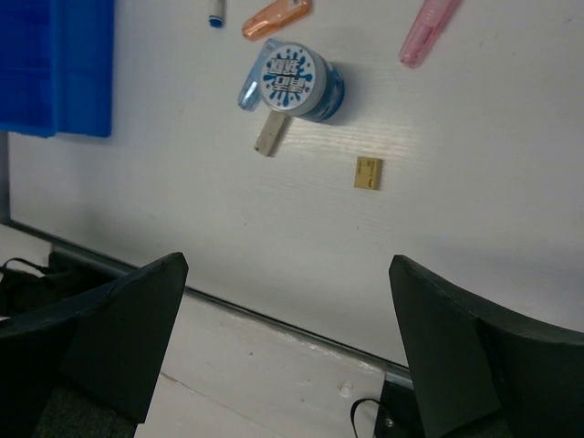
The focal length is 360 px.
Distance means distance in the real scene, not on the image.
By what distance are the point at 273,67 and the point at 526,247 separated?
11.13 inches

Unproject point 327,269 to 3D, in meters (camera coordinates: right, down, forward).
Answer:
(0.031, 0.061, 0.409)

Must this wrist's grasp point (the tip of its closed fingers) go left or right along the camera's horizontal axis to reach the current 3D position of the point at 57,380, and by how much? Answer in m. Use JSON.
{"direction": "left", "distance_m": 0.045}

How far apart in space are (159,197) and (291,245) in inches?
8.71

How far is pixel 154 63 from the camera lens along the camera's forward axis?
1.604 feet

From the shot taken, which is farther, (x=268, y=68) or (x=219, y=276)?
(x=219, y=276)

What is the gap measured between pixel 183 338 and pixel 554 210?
1.574 feet

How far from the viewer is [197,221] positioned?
487 millimetres

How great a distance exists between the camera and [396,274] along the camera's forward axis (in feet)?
0.461

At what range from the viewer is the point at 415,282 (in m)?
0.116

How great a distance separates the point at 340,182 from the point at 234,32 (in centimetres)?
22.3

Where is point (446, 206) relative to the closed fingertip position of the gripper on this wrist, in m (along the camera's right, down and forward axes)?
(0.147, -0.028, 0.195)

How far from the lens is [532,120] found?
0.999ft

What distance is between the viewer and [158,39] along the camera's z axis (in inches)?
18.96

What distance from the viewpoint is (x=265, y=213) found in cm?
43.7

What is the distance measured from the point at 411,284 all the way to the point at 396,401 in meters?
0.322

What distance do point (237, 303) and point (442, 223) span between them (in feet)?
0.909

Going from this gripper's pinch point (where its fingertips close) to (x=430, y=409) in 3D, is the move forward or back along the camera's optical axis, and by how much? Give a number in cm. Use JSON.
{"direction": "back", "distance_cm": 4.5}

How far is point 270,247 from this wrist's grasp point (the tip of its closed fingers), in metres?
0.293

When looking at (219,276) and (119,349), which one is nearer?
(119,349)

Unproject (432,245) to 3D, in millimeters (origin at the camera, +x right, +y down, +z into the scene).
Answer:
(131, 28, 354)

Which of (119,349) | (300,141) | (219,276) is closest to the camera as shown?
(119,349)

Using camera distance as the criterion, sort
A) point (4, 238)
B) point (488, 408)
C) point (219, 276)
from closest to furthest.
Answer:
point (488, 408)
point (219, 276)
point (4, 238)

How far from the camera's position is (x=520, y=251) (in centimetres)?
32.0

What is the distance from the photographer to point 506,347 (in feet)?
0.210

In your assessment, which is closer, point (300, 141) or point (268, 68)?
point (268, 68)

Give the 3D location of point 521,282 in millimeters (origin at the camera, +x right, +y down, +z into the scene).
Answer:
(202, 60, 323)
